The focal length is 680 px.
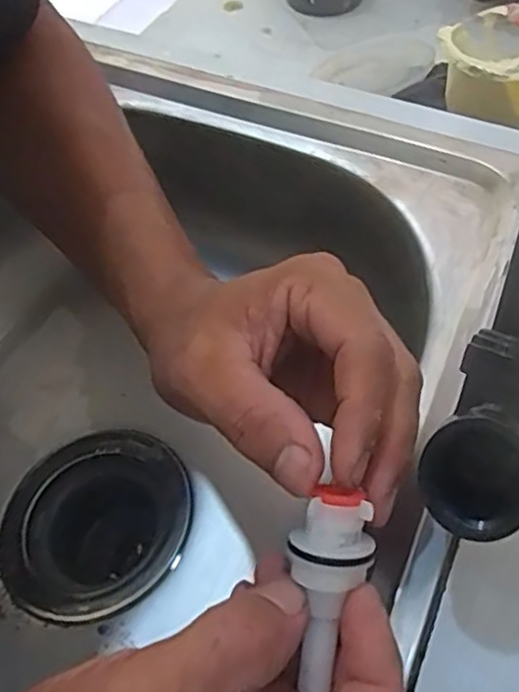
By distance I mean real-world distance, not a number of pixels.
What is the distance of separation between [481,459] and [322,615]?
0.069 metres

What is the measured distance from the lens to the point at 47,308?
1.671ft

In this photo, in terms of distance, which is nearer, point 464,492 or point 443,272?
point 464,492

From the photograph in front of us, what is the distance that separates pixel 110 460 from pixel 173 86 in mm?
243

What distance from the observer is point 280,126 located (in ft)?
1.365

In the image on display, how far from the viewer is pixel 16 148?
374 millimetres

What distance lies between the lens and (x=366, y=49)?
2.151 ft

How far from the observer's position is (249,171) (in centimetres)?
44.1

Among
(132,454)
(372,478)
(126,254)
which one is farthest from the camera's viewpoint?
(132,454)

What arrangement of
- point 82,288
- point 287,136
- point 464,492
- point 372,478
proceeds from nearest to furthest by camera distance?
point 464,492, point 372,478, point 287,136, point 82,288

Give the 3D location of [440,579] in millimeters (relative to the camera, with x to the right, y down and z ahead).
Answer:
(71, 88, 271)

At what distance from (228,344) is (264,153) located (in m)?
0.212

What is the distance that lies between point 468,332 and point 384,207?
0.103m

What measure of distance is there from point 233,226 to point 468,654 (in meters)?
0.314

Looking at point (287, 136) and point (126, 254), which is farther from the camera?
point (287, 136)

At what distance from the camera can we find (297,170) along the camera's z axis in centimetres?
41.9

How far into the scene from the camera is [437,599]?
0.268 metres

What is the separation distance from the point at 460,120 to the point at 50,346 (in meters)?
0.319

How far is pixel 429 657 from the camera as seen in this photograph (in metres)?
0.257

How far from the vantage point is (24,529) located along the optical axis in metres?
0.453

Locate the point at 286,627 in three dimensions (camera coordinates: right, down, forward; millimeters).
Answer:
(10, 81, 218)

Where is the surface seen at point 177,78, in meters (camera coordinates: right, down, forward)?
(-0.054, -0.177, 0.444)

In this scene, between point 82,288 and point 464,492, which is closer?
point 464,492
